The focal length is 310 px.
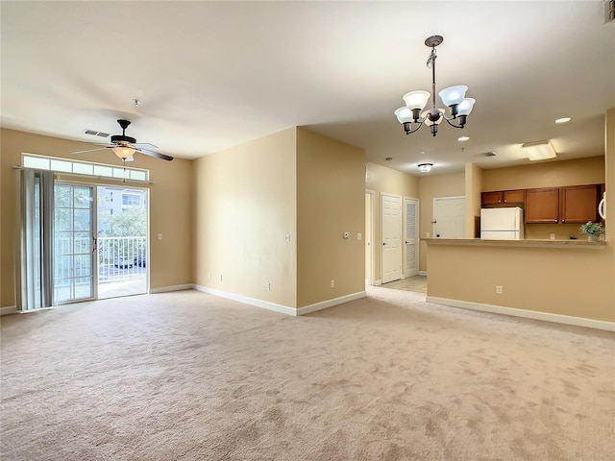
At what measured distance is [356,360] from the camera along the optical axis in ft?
9.82

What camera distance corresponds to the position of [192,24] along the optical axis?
2.28m

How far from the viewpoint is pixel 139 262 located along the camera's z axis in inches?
283

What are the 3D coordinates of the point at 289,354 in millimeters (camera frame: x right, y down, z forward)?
(-181, 1266, 3146)

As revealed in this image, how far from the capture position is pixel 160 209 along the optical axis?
6.38 metres

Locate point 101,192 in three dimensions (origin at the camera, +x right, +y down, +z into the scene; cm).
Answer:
(-403, -74, 605)

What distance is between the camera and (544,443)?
184 cm

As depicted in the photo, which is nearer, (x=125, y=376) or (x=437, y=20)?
(x=437, y=20)

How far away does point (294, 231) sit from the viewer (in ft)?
15.1

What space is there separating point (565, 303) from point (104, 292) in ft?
25.7

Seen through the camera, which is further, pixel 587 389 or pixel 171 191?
pixel 171 191

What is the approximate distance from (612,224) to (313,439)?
445cm

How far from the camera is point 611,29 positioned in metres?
2.31

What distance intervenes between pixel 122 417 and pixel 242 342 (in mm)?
1504

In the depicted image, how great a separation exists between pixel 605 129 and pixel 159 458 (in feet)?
18.8

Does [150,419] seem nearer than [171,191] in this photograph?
Yes

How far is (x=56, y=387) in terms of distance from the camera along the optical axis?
2.52m

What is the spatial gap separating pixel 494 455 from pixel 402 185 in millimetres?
6886

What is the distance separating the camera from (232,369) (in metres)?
2.83

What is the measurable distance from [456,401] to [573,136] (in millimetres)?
4959

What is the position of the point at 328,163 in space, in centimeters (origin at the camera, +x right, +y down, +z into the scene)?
(34, -110, 510)

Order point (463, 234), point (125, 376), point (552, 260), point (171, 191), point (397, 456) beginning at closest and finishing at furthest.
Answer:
point (397, 456) → point (125, 376) → point (552, 260) → point (171, 191) → point (463, 234)

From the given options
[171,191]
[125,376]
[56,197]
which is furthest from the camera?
[171,191]
